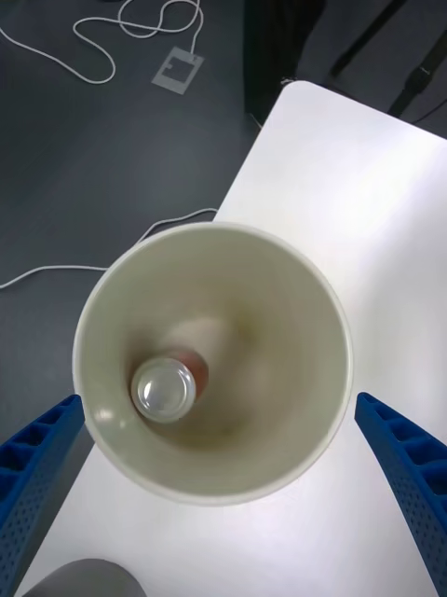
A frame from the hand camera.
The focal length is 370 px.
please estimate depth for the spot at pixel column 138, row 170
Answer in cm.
148.9 cm.
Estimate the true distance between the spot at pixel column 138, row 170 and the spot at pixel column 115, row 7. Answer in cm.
97.0 cm.
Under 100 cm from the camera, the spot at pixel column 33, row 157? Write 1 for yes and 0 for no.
0
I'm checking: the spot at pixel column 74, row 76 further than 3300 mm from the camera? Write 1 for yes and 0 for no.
0
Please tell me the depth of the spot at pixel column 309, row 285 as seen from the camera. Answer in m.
0.304 m.
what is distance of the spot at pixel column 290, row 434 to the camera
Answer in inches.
12.2 in.
